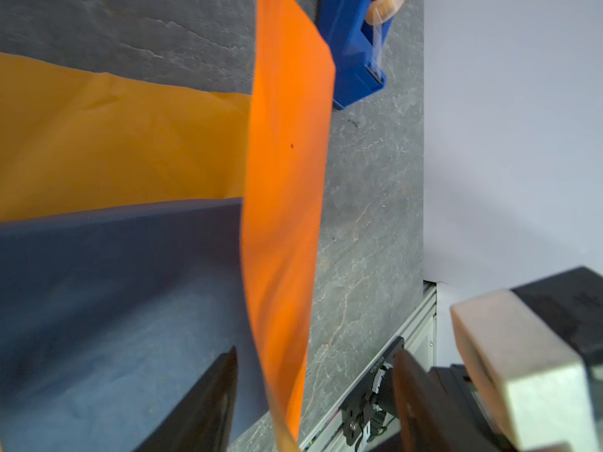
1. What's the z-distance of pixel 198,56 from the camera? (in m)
I'd estimate 0.194 metres.
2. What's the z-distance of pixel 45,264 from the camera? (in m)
I'd estimate 0.093 metres.
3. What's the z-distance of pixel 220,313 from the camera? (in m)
I'd estimate 0.141 metres.
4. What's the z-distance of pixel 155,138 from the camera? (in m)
I'd estimate 0.178 metres.
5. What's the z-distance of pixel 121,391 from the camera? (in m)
I'd estimate 0.112 metres.
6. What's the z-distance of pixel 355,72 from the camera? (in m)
I'd estimate 0.248 metres.
